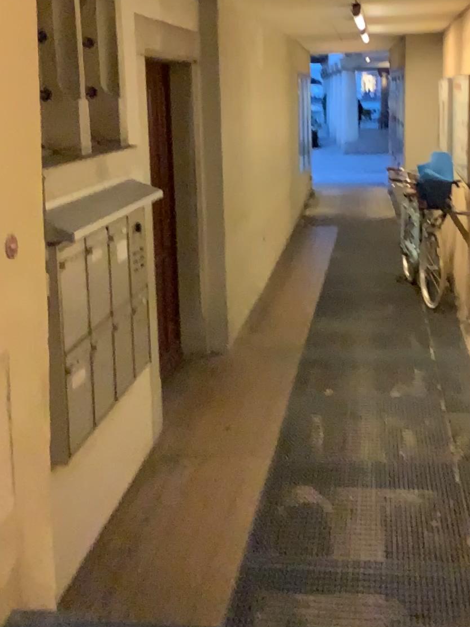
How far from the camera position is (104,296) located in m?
3.84

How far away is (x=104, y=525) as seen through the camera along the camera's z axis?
161 inches

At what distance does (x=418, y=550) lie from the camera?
12.6 feet

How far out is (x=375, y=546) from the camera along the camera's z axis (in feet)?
12.8

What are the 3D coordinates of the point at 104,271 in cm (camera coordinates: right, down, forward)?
(-55, -18, 382)

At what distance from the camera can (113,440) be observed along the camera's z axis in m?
4.21

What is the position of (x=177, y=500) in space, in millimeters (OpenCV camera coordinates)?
(-270, 866, 4318)

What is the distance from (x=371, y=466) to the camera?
4.63m

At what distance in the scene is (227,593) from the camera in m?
3.56

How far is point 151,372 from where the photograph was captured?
16.1 feet

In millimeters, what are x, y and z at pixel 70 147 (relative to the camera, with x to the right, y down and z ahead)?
(-692, -697, 3761)

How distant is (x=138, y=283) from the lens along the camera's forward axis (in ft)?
14.7
